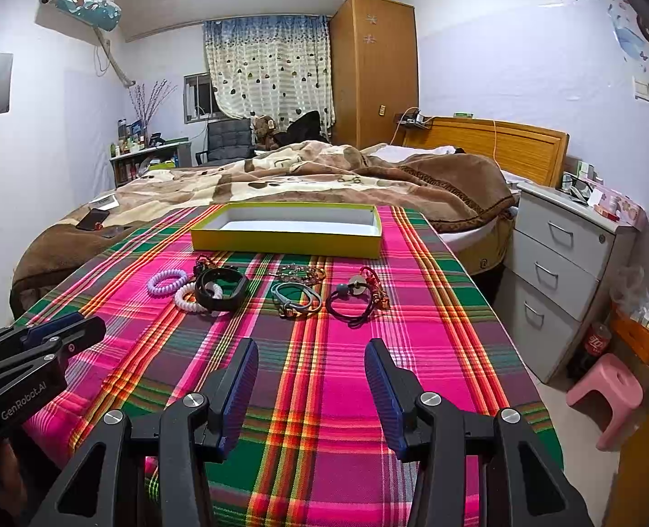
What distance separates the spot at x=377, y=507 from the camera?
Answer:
4.1 inches from the camera.
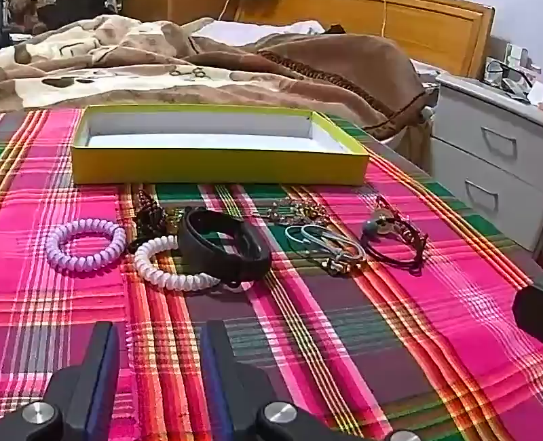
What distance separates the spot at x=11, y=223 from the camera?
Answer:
10.2 inches from the camera.
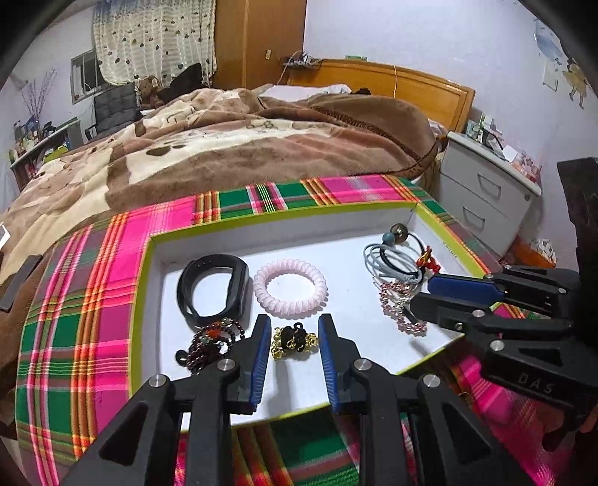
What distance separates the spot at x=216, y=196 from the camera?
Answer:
10.8 inches from the camera.
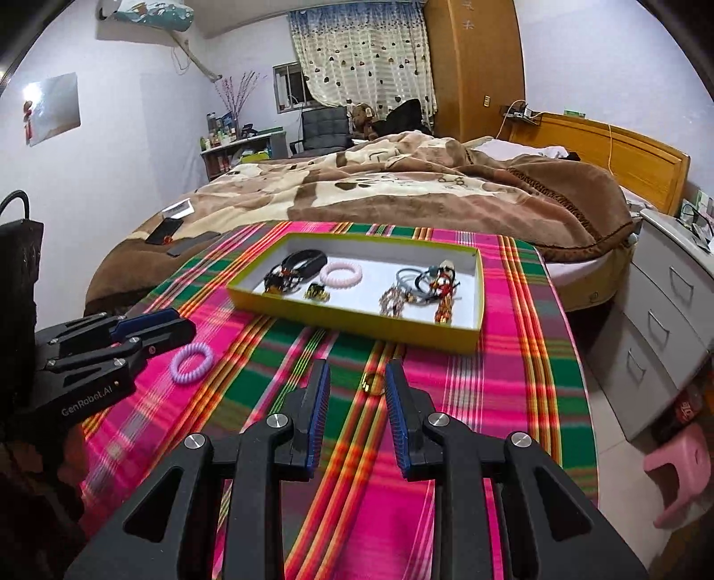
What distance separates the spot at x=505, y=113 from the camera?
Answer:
55.9 inches from the camera.
